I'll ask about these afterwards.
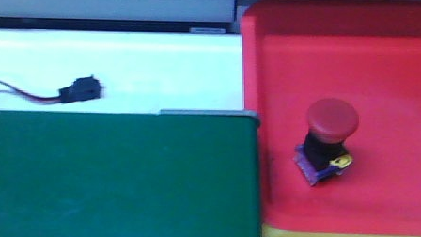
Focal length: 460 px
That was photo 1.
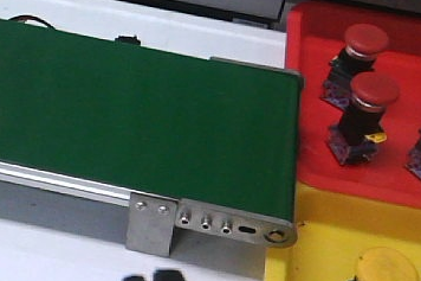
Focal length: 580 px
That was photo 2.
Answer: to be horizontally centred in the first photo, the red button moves left.
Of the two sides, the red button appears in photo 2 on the right.
